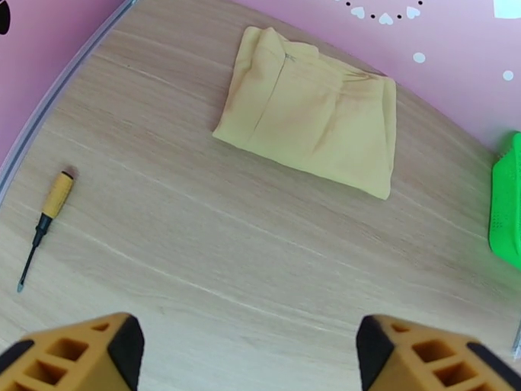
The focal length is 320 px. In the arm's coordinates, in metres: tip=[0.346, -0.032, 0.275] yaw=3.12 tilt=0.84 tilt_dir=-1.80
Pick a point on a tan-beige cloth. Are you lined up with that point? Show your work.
Tan-beige cloth: at (302, 108)
Going straight down, the gripper lands at: (193, 296)
Gap right in the picture ≈ 0.122 m
Gap up in the picture ≈ 0.228 m
Picture right, in the arm's axes = (cos(yaw), sin(yaw)) = (cos(3.12), sin(3.12)) = (-1.000, 0.022)
Picture up, in the arm's axes = (-sin(yaw), cos(yaw)) = (-0.022, -1.000)
Move = gap right · picture right + gap up · picture up = 0.122 · (-1.000, 0.022) + 0.228 · (-0.022, -1.000) = (-0.127, -0.225) m
New position = tip + move = (0.346, -0.032) + (-0.127, -0.225) = (0.219, -0.257) m
Distance to move = √((-0.127)² + (-0.225)²) = 0.258 m
Lined up (within 0.02 m)? 0.258 ≥ 0.02, so no
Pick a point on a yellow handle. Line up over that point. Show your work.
Yellow handle: at (62, 186)
Going straight down, the gripper lands at: (193, 296)
Gap right in the picture ≈ -0.160 m
Gap up in the picture ≈ 0.110 m
Picture right, in the arm's axes = (cos(yaw), sin(yaw)) = (cos(3.12), sin(3.12)) = (-1.000, 0.022)
Picture up, in the arm's axes = (-sin(yaw), cos(yaw)) = (-0.022, -1.000)
Move = gap right · picture right + gap up · picture up = -0.160 · (-1.000, 0.022) + 0.110 · (-0.022, -1.000) = (0.158, -0.114) m
New position = tip + move = (0.346, -0.032) + (0.158, -0.114) = (0.504, -0.146) m
Distance to move = √(0.158² + (-0.114)²) = 0.195 m
Lined up already (within 0.02 m)? 0.195 ≥ 0.02, so no
